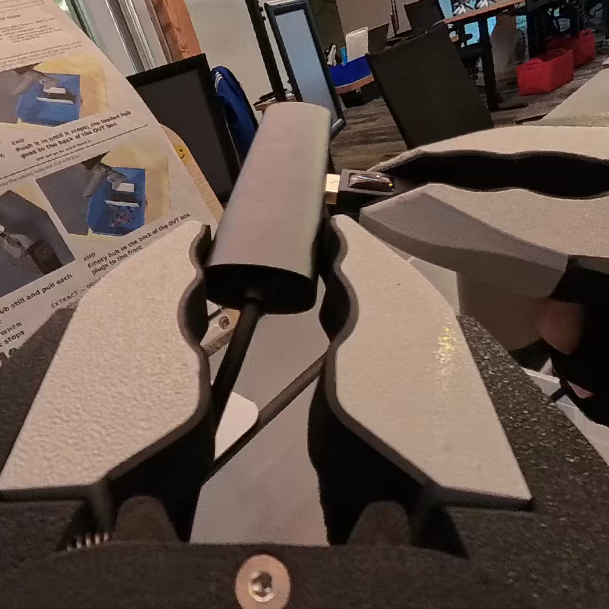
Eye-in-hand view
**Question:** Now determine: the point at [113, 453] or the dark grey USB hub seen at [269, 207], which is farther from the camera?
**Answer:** The dark grey USB hub seen at [269, 207]

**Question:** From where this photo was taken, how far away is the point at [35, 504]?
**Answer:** Approximately 61 millimetres

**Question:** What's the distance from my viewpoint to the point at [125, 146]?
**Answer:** Approximately 438 millimetres

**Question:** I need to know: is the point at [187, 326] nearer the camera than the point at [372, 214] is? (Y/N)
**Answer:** Y

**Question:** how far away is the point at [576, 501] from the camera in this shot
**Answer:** Approximately 68 millimetres

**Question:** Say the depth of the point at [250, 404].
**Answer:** Approximately 562 millimetres

